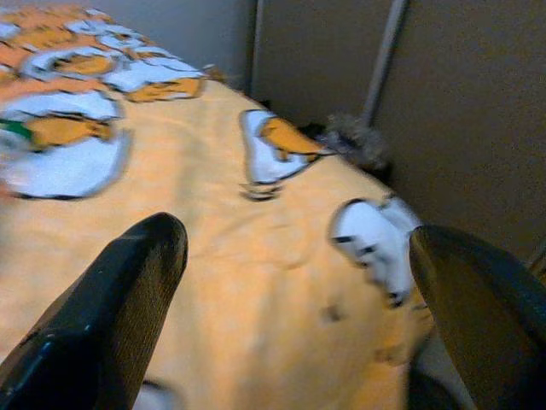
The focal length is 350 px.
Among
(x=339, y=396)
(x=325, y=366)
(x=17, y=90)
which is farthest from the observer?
(x=17, y=90)

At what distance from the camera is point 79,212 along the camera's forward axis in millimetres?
297

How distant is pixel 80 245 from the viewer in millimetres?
269

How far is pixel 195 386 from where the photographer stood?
23.1 centimetres

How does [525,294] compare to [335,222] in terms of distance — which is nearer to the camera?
[525,294]

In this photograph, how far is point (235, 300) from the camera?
10.57 inches

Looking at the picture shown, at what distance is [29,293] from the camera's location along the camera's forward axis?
233 millimetres

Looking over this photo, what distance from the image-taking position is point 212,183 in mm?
357

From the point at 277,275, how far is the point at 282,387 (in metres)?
0.088

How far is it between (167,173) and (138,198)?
4.3cm

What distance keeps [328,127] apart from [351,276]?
34.44 inches

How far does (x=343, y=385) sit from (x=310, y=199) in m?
0.190

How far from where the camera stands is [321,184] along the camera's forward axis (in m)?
0.386

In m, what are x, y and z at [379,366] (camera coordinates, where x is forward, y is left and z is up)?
(0.377, -0.117, -0.179)

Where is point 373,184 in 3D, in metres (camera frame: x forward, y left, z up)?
(0.432, -0.126, 0.024)

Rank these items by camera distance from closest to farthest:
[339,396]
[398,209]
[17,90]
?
1. [339,396]
2. [398,209]
3. [17,90]

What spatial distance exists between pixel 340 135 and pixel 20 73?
0.835 meters

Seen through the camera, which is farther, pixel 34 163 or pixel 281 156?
pixel 281 156

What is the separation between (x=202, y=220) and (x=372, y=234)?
0.559 feet

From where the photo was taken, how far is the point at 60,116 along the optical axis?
16.80 inches

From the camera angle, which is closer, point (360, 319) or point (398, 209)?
point (360, 319)

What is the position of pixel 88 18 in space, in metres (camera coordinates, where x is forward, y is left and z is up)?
(0.958, 0.513, 0.515)

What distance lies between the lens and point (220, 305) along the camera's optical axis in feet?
0.862
